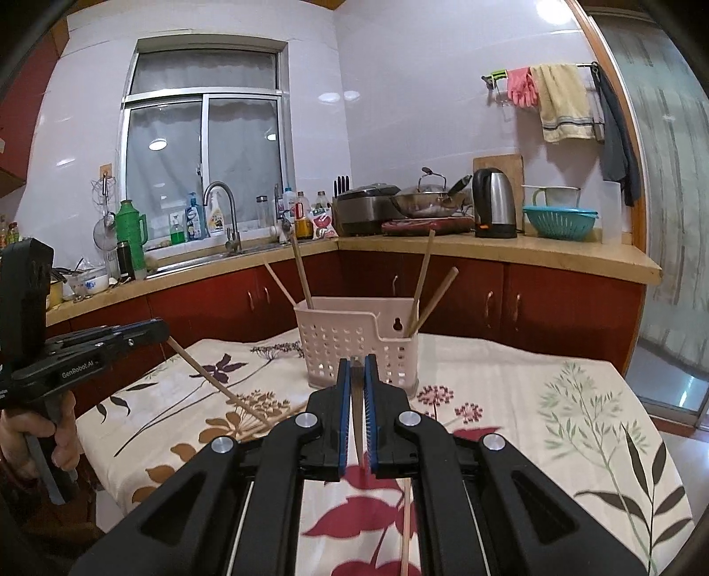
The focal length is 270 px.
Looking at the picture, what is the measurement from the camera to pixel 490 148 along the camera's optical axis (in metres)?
1.003

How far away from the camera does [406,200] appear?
1033 mm

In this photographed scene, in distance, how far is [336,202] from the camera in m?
1.331

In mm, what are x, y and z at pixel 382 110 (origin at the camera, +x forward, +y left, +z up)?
(1411, -162, 1183)

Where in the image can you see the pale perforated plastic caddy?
(357, 341)

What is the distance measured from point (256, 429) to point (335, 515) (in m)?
0.188

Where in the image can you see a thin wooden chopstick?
(357, 426)

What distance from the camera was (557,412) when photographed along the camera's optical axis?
0.290 meters

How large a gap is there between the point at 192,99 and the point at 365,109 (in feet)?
3.780

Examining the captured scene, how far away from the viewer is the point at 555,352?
54.1cm

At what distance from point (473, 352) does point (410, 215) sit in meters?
0.689

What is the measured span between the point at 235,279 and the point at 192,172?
3.249 ft

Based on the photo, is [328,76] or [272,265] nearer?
[272,265]

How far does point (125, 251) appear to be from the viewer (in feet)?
2.438

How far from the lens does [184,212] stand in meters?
1.193

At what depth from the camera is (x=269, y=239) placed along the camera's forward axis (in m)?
1.467

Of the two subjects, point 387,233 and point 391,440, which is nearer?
point 391,440

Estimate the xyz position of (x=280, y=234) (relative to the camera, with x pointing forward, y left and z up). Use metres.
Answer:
(1.438, 0.420, 0.357)

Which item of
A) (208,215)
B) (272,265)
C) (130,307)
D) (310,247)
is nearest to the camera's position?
(130,307)
